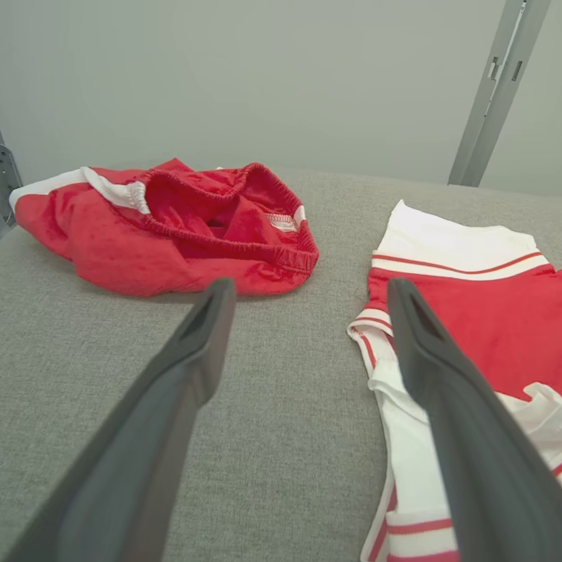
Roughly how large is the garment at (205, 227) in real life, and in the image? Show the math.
Real size ≈ 23.0 cm
Endpoints: (26, 230), (309, 226)
Apparent size = √((309 − 26)² + (230 − 226)²) = 283 px
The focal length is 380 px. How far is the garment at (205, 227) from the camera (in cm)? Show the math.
Distance from the camera = focal length × real size ÷ apparent size = 380 × 23.0 ÷ 283 = 30.9 cm
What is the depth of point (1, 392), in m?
0.222
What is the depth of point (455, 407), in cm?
6.9
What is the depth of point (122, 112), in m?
0.765
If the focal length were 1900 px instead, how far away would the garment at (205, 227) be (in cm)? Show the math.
Distance from the camera = focal length × real size ÷ apparent size = 1900 × 23.0 ÷ 283 = 154.4 cm
